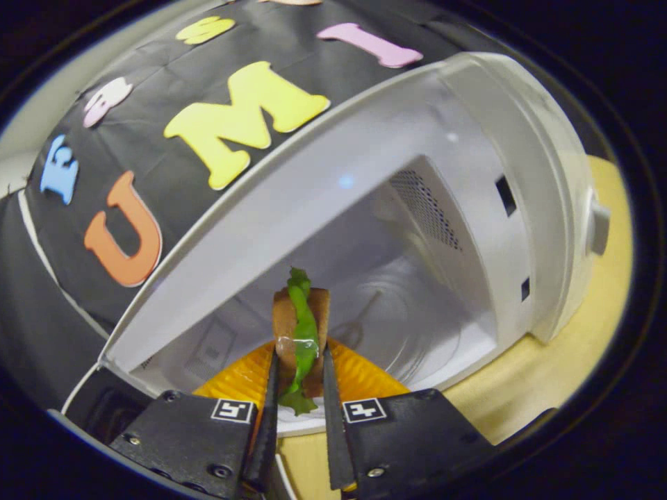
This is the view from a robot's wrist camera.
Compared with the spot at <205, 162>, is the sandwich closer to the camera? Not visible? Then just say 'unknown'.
Yep

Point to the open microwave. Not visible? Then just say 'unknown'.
<472, 230>

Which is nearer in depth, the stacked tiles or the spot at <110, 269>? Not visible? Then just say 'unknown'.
unknown

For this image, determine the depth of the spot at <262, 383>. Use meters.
Roughly 0.083 m

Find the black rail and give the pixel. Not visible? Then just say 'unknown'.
unknown

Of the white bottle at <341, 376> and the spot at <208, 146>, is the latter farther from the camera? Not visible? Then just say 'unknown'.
unknown

